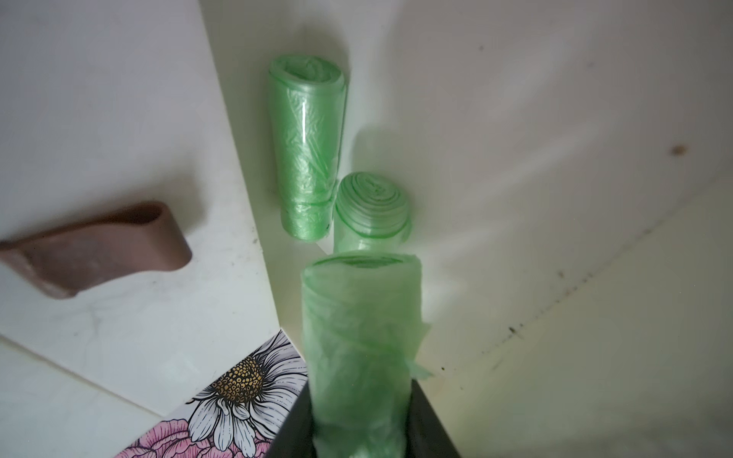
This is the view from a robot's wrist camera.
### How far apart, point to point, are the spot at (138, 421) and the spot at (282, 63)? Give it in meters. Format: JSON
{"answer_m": 0.180}

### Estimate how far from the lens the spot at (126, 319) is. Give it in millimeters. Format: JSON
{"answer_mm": 96}

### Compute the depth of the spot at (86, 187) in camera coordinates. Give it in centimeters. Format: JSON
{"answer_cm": 6.5}

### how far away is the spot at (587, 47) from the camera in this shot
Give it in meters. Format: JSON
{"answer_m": 0.068}

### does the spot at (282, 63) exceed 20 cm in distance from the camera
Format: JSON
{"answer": false}

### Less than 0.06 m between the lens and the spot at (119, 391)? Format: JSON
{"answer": false}

